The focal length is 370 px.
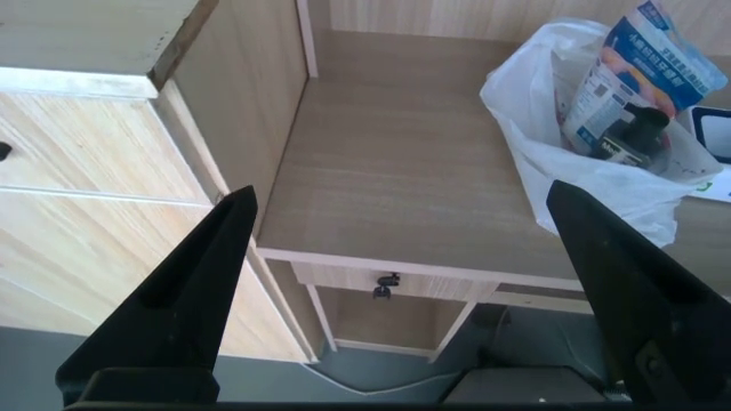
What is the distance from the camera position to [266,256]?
0.469 meters

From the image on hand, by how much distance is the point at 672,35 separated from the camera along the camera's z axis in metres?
0.428

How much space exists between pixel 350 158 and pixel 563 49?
347mm

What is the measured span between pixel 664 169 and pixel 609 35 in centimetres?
18.2

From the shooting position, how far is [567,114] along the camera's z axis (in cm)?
56.8

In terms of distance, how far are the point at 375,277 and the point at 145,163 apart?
0.298m

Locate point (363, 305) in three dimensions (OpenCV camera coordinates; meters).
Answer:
(0.004, 0.240, 0.995)

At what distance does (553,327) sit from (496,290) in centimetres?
68.8

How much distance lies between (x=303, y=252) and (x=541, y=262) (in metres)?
0.279

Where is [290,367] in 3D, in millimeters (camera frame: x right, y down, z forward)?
(-191, 412, 1023)

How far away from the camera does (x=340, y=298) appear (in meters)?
1.001

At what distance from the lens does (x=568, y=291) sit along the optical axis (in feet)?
1.627

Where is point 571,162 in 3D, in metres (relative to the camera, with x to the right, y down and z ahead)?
(0.229, -0.055, 0.416)

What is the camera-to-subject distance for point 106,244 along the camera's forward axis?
460mm

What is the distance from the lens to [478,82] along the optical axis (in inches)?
24.42

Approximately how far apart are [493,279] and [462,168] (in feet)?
0.517

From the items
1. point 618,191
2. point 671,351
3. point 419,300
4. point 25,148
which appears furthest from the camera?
point 419,300

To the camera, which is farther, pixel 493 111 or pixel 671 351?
pixel 493 111

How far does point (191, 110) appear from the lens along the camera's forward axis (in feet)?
0.937

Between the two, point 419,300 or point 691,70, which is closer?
point 691,70

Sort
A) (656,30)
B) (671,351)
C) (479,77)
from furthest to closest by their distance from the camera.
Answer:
1. (479,77)
2. (656,30)
3. (671,351)

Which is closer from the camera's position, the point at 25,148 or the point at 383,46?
the point at 25,148

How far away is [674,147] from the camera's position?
1.518ft
